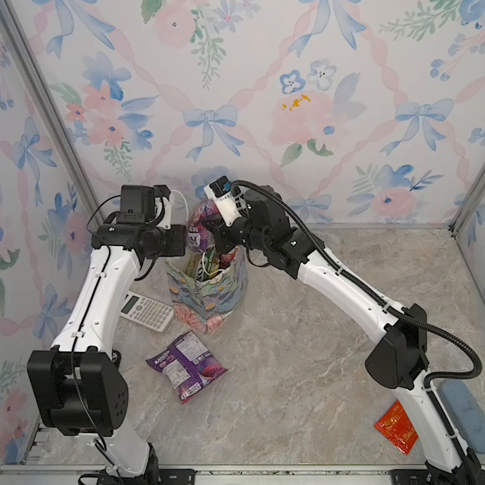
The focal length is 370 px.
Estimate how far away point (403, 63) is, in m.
0.88
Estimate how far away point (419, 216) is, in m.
1.25
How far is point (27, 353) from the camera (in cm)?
45.0
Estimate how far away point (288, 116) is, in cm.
98.3
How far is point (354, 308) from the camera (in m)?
0.60
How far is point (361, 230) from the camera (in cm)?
122.9
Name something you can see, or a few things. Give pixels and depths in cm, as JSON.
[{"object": "white calculator", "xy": [155, 315], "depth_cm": 99.8}]
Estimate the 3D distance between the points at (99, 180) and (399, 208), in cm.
95.7
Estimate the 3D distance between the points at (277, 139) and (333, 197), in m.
0.28
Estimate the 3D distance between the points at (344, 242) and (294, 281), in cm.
23.7
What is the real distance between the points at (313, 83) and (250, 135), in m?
0.21
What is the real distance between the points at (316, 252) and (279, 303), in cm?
42.6
